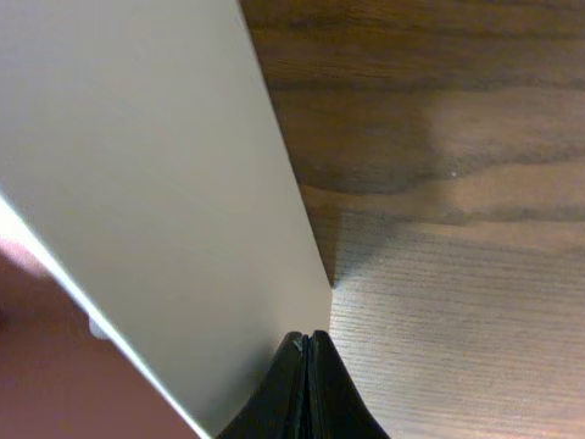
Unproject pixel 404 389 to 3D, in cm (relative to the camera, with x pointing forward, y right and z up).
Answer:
(22.2, 6.3, -9.6)

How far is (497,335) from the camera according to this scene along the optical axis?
0.597 ft

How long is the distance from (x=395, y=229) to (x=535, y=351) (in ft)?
0.339

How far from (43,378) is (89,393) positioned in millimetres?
29

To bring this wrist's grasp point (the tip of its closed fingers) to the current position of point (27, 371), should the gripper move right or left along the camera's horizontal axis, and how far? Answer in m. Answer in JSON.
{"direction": "left", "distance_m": 0.133}

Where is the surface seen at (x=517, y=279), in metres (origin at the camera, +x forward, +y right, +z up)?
(0.158, 0.092, -0.025)

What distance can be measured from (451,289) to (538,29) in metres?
0.103

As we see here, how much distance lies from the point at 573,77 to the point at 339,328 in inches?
5.49

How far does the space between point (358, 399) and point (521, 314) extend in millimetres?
137

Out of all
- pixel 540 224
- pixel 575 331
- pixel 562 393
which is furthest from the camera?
pixel 562 393

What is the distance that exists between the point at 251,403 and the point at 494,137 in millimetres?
106

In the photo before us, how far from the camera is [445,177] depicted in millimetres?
133

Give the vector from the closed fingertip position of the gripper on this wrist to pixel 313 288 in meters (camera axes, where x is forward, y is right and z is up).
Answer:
(0.057, 0.006, 0.008)

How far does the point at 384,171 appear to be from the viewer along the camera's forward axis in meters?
0.135

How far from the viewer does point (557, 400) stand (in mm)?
208

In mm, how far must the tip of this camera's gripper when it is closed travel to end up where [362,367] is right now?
133

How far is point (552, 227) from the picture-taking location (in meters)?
0.140

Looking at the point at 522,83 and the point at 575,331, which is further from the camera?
the point at 575,331

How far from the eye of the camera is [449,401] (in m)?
0.224

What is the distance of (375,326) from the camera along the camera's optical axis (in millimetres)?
190

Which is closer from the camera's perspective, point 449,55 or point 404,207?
point 449,55

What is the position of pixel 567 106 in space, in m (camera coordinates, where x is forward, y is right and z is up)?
(0.113, 0.081, 0.033)

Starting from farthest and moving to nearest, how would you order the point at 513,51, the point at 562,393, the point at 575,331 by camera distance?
the point at 562,393
the point at 575,331
the point at 513,51

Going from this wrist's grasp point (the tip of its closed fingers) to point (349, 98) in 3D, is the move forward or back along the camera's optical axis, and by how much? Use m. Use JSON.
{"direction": "forward", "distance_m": 0.026}

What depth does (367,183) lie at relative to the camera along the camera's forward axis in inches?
5.48

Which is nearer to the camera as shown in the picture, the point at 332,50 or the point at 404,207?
the point at 332,50

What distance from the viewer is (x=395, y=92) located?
0.118m
